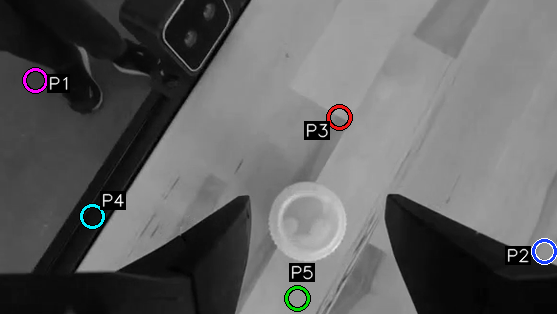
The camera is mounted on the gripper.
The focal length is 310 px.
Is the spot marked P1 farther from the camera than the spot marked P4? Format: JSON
{"answer": true}
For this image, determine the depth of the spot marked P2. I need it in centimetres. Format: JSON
{"answer_cm": 17.1}
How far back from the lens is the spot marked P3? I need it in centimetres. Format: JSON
{"answer_cm": 18.6}
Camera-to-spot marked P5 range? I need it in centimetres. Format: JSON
{"answer_cm": 17.5}
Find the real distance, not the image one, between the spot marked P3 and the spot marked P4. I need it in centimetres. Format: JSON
{"answer_cm": 15.7}
